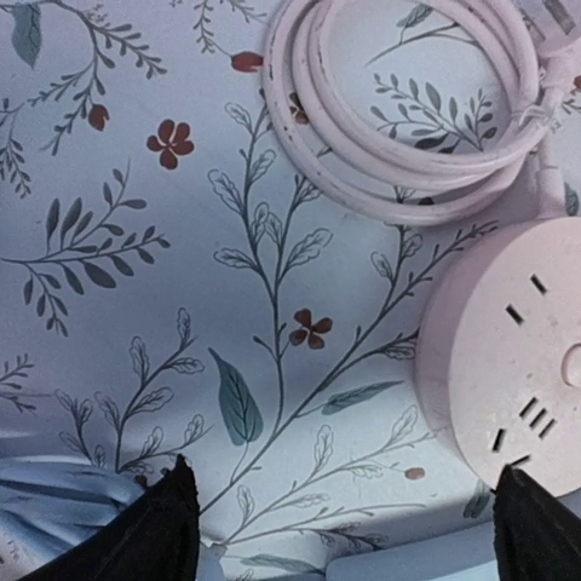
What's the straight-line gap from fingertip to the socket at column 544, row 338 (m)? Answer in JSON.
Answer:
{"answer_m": 0.076}
